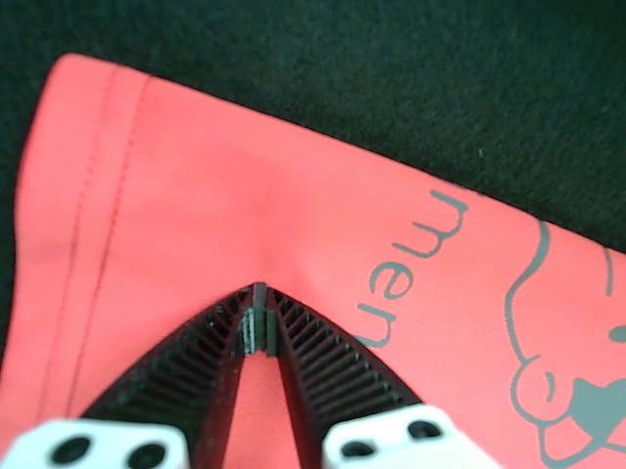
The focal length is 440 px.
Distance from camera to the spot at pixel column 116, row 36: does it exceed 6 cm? yes
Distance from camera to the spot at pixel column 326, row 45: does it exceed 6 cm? yes
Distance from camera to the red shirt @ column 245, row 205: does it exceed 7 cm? yes
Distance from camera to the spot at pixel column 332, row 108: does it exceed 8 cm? yes
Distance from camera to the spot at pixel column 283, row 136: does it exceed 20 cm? no
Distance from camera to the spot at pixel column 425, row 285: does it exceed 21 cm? no
